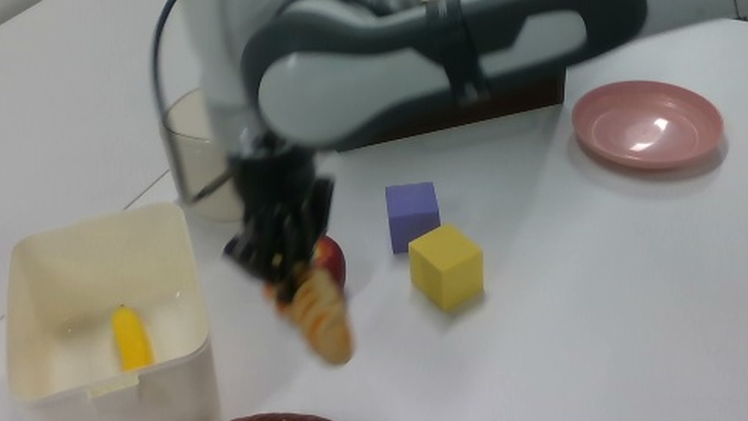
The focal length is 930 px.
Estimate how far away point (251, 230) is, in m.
0.779
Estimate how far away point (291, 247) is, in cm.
80.6
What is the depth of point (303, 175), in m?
0.765
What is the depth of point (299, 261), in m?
0.853
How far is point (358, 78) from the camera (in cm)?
58.0
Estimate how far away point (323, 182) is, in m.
0.847
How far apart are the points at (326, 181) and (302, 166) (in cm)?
8.9
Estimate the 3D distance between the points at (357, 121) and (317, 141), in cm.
3.1
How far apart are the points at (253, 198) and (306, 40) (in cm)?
22.4
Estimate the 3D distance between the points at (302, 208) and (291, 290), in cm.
8.0
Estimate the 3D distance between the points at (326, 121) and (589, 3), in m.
0.177
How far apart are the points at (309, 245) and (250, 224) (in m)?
0.080
